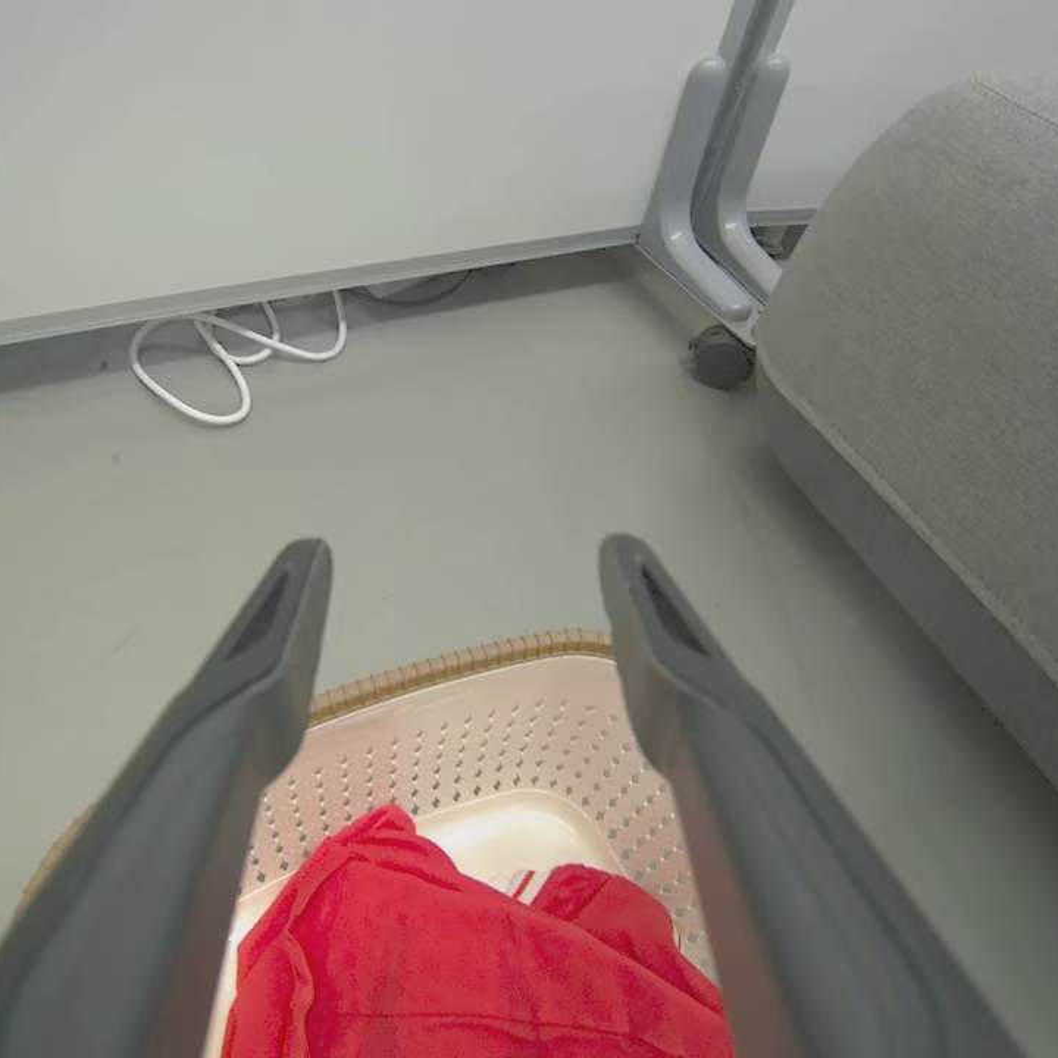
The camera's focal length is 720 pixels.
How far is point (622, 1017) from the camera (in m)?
0.286
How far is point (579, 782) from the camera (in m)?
0.398
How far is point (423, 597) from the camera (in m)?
0.524
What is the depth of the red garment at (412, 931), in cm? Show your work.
True size ≈ 19.8 cm
Endpoints: (252, 931), (672, 931)
Size in pixels = 672 − 252 = 420 px
Distance = focal length × true size / size in pixels = 720 × 19.8 / 420 = 33.9 cm
